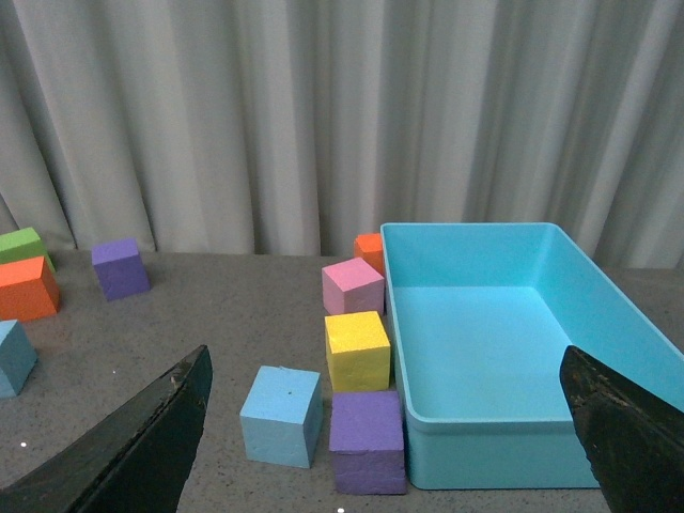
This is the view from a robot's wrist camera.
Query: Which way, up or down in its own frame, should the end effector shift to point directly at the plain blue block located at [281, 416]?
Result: Down.
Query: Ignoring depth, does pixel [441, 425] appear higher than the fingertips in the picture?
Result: No.
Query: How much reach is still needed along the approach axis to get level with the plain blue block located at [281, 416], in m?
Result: Roughly 0.173 meters.
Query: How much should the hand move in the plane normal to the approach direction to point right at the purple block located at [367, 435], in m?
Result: Right by 0.011 meters, then down by 0.225 meters.
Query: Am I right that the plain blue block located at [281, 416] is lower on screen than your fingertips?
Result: Yes.
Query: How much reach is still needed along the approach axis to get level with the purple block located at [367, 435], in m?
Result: Roughly 0.152 meters.
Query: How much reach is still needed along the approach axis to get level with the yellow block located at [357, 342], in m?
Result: Roughly 0.261 meters.
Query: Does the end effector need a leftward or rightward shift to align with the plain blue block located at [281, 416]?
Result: Left.
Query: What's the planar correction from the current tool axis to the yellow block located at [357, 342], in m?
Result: Right by 0.006 meters, then down by 0.220 meters.
